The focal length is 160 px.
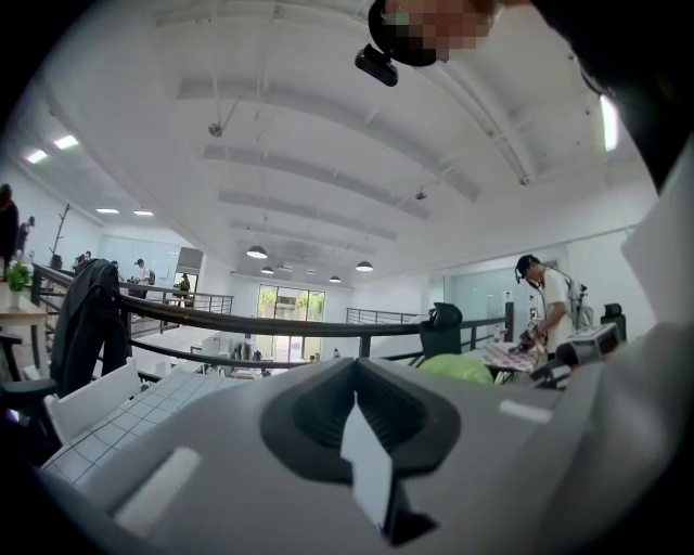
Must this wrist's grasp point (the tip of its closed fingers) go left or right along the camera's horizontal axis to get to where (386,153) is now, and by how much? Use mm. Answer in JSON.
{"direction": "right", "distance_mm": 623}

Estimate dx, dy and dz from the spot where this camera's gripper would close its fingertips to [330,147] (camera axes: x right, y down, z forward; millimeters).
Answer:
(-353, -2335, 2286)

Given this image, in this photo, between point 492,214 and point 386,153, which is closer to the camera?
point 386,153

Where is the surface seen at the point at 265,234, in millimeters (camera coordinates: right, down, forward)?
(-2823, -1463, 4993)

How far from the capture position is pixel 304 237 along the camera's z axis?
520.8 centimetres

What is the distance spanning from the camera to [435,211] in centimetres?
381.4

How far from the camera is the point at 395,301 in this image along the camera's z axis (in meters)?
5.144

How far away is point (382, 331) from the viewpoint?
971 millimetres

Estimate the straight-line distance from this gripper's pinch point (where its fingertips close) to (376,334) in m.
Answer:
0.918

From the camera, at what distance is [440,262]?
3795 mm

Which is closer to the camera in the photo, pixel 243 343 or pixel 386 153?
pixel 386 153

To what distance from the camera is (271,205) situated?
3.823 meters

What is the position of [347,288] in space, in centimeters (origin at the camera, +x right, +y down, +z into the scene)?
(-9.5, 40.8, 635.9)

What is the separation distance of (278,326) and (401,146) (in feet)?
9.428

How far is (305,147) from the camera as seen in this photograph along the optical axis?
7.864 ft

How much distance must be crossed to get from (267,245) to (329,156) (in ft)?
13.346

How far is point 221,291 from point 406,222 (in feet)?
21.051

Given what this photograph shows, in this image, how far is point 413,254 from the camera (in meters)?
4.642

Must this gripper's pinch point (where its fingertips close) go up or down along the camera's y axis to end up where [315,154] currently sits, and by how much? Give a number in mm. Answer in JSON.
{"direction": "up", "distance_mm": 2335}

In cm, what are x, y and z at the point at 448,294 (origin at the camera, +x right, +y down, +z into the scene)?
(338.5, 54.5, 512.6)

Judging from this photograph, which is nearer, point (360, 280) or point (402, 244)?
point (402, 244)

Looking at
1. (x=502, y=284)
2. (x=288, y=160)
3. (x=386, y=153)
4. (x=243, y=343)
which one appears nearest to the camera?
(x=386, y=153)

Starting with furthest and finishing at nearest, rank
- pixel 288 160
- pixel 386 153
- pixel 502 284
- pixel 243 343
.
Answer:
pixel 243 343 > pixel 502 284 > pixel 288 160 > pixel 386 153

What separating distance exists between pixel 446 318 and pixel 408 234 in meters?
4.438

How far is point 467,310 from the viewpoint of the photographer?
4632mm

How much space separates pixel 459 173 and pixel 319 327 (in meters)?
3.611

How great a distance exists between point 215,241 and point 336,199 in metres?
3.622
